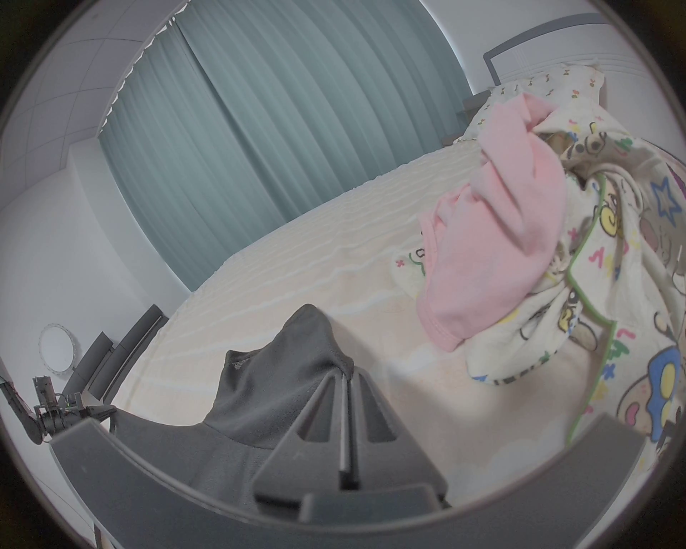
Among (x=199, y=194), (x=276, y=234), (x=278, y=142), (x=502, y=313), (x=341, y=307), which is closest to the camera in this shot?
(x=502, y=313)

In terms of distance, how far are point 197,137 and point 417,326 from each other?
193.5cm

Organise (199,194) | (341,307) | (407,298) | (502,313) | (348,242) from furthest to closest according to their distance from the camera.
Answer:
1. (199,194)
2. (348,242)
3. (341,307)
4. (407,298)
5. (502,313)

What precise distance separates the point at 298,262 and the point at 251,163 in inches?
50.98

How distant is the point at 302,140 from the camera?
3.540 ft

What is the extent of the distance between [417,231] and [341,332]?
0.560ft

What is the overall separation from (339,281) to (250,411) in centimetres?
17.3

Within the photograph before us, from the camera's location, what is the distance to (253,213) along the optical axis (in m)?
1.424

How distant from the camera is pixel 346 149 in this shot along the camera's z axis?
1.104 m

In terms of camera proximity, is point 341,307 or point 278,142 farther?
point 278,142

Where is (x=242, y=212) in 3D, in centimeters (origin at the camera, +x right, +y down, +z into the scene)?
(-86.0, -53.7, 142.7)

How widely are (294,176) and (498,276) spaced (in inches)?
55.65

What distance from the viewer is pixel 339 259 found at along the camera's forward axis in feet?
0.960

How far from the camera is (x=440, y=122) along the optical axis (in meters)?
0.965

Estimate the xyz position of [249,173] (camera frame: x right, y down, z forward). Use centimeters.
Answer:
(-72.3, -78.2, 123.2)

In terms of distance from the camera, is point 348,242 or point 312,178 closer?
point 348,242

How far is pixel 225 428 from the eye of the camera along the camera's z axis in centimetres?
11.0

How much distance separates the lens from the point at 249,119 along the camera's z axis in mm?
987

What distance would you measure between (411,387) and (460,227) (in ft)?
0.363

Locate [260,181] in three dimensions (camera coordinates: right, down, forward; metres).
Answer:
(-0.633, -0.722, 1.259)

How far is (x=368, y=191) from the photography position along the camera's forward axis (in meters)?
0.653

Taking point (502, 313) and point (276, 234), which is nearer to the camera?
point (502, 313)

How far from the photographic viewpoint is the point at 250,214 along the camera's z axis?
1.427m
